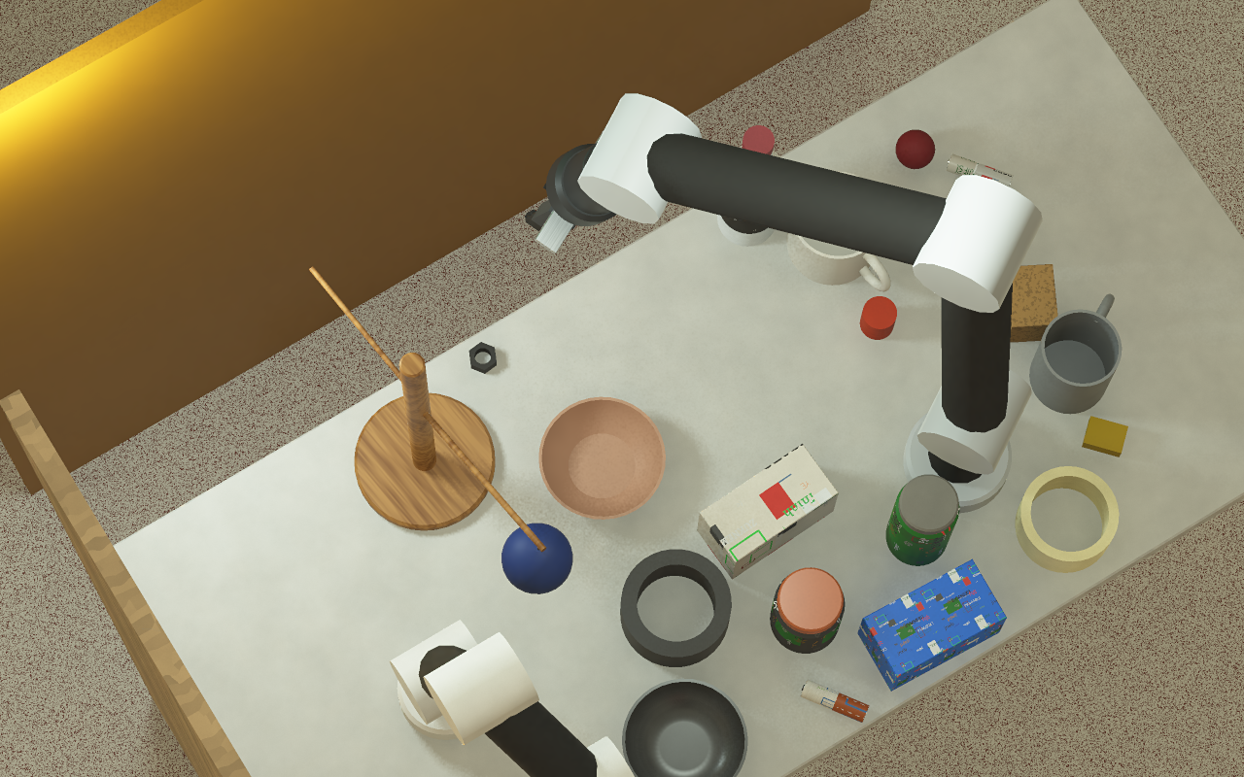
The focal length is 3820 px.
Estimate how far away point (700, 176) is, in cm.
328.2
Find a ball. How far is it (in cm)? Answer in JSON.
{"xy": [915, 149], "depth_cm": 380.9}
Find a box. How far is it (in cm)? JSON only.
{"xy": [931, 624], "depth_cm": 364.4}
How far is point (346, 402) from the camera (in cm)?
450.3
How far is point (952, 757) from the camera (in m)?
4.40
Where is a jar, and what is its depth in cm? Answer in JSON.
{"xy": [807, 610], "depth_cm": 361.9}
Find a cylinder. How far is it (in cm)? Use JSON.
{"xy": [878, 318], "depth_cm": 376.1}
